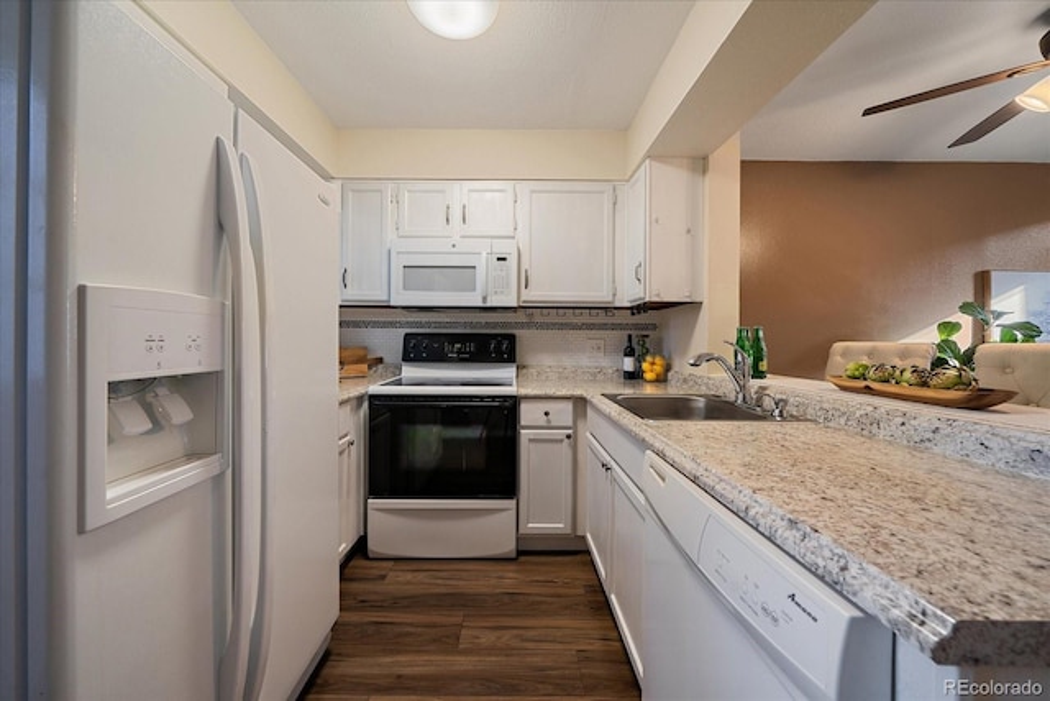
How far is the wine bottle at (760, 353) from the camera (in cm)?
193.2
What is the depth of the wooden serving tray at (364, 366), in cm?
270.0
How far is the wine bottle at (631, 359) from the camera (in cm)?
275.8
